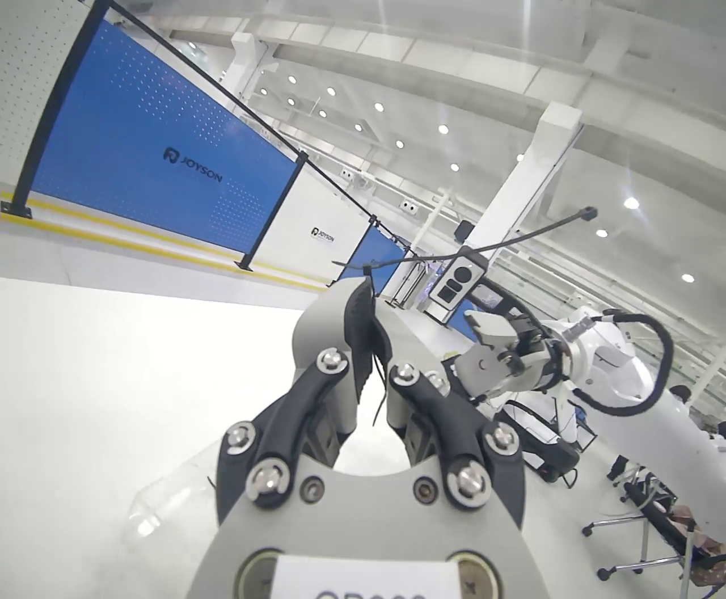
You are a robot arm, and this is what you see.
Input: For this image, determine the depth of the surface at (625, 36). I need it in centimeters. Say it as you would aloud.
Output: Two hundred fifty-four centimetres
Input: What's the range from the camera to the surface at (561, 46) (centimeters)? Say it as you would aloud.
Output: Three hundred fourteen centimetres
Input: How much distance lies between the surface at (321, 180) and the surface at (618, 266), point to point (centimeters)? Say it as you would aloud.
Output: Five hundred thirty-five centimetres
Input: Which one is less deep in the scene, the surface at (358, 92) or the surface at (286, 254)?
Output: The surface at (286, 254)
Input: The surface at (321, 180) and the surface at (618, 266): which is further from the camera?
Output: The surface at (618, 266)
